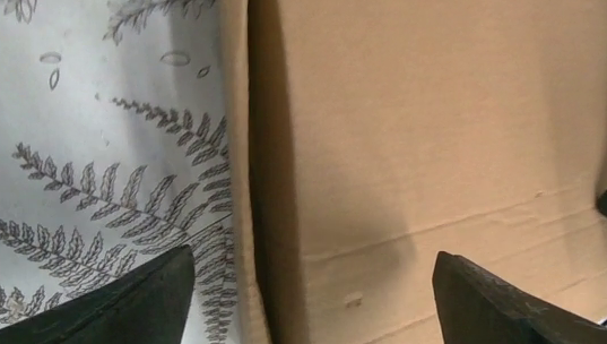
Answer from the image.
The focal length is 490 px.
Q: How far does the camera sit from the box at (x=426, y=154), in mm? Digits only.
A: 160
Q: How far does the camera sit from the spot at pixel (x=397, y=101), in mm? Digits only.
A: 153
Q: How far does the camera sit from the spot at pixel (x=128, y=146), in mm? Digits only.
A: 148
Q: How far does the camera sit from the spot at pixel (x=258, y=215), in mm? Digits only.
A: 154
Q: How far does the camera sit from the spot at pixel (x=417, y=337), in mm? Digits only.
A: 163
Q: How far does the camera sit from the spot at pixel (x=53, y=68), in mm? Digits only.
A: 135
